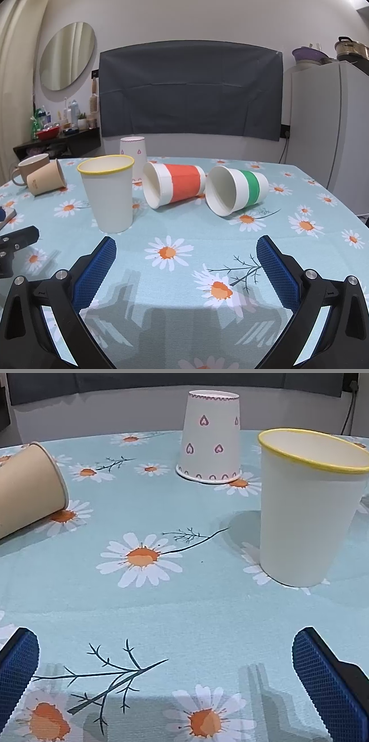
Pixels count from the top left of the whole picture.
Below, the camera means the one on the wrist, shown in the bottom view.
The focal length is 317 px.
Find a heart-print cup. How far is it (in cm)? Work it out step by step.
Pixel: (210, 436)
Edge pixels: (182, 432), (240, 441)
Apparent span = sqrt((240 - 182)^2 + (441 - 432)^2) = 59 px
True span: about 6.1 cm
Depth = focal length * true span / apparent span = 317 * 6.1 / 59 = 32.8 cm
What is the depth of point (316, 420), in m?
0.99
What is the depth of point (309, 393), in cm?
93.2
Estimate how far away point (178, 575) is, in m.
0.21
